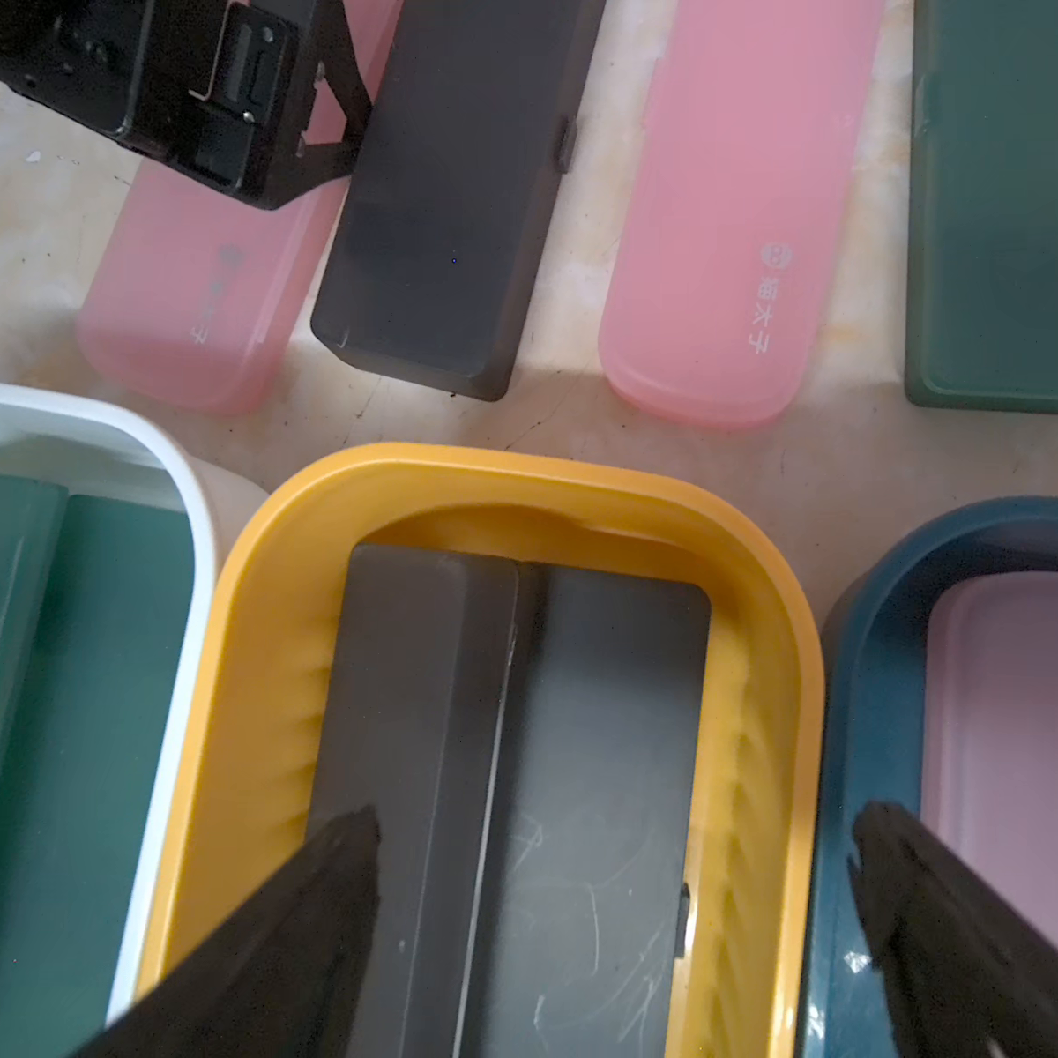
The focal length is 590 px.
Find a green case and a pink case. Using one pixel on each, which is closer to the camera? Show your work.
Green case: pixel (1030, 314), depth ≈ 20.1 cm
Pink case: pixel (759, 85), depth ≈ 22.6 cm
Comparison: 20.1 < 22.6
Closer: green case
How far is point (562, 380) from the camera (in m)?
0.23
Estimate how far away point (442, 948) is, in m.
0.17
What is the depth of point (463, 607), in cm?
16.8
